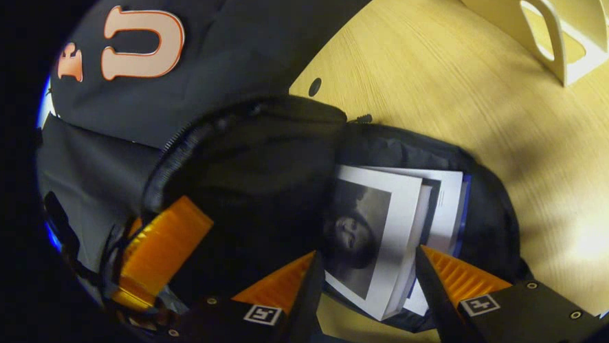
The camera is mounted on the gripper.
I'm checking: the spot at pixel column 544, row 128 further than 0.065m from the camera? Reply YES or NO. YES
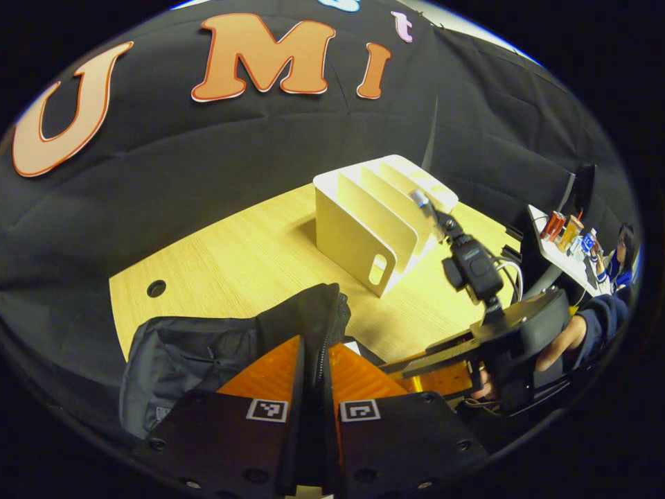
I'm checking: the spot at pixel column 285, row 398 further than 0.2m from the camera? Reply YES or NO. NO
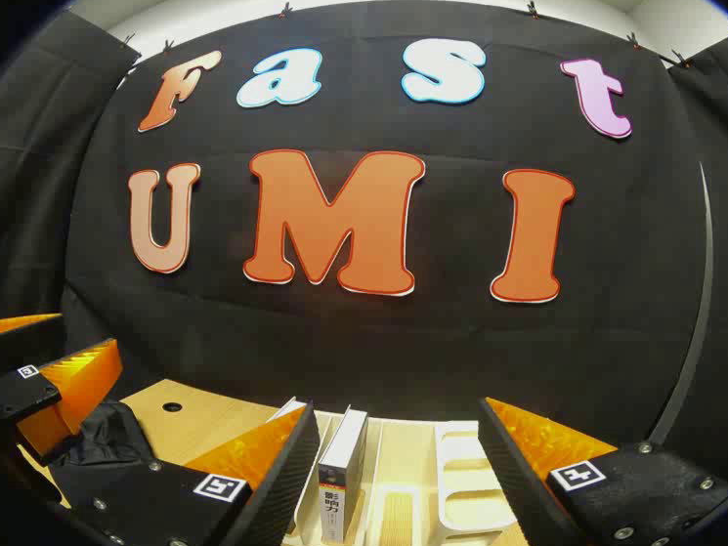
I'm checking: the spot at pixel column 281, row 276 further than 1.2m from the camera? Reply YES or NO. NO
